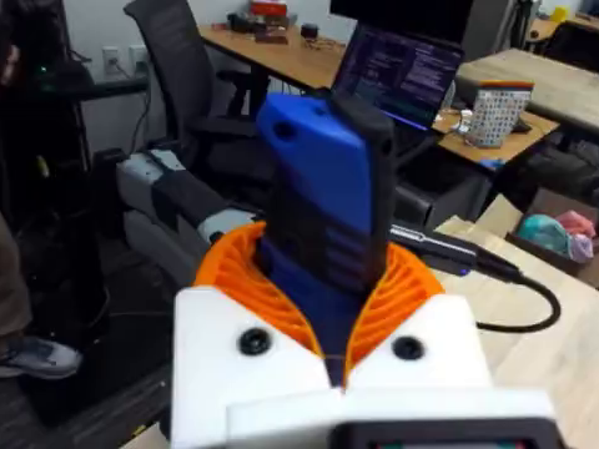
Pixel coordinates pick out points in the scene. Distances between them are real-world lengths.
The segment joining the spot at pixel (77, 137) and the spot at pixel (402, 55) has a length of 3 ft.
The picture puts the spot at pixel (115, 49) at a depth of 7 ft.
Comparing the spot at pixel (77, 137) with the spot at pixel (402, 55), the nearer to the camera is the spot at pixel (402, 55).
